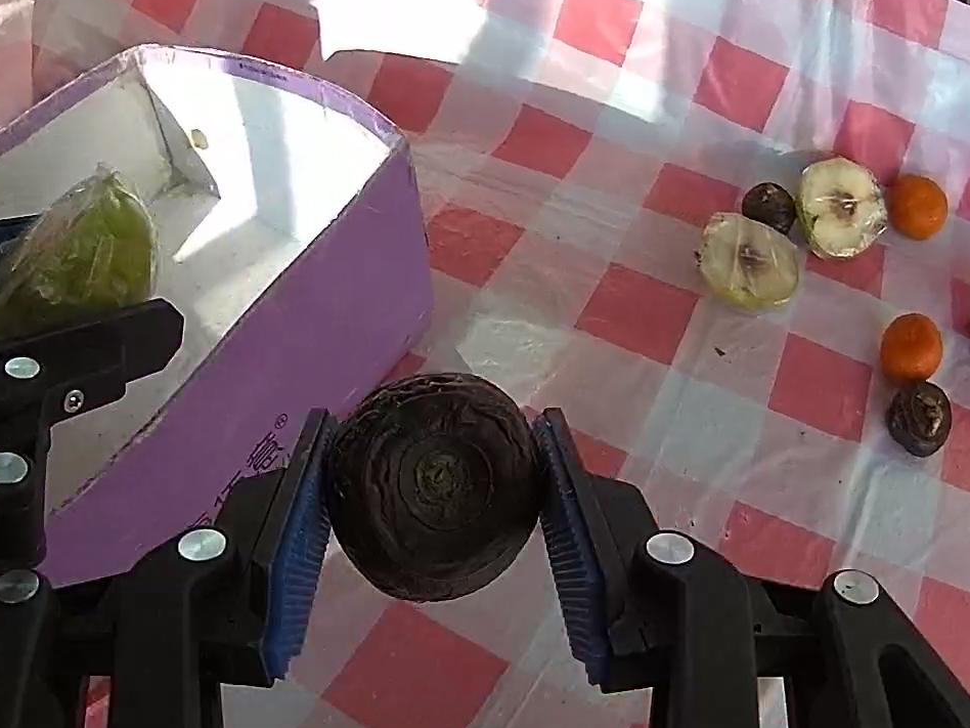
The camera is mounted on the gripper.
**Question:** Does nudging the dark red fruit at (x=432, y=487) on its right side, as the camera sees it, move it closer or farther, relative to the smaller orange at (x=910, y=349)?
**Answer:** farther

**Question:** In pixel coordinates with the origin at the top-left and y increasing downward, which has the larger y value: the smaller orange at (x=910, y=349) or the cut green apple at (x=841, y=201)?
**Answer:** the smaller orange

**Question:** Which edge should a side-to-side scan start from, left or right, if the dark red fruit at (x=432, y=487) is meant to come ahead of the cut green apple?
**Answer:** left

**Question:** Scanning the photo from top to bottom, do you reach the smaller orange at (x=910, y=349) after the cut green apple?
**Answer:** yes

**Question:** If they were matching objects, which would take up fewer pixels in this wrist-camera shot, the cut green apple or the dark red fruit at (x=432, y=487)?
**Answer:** the cut green apple

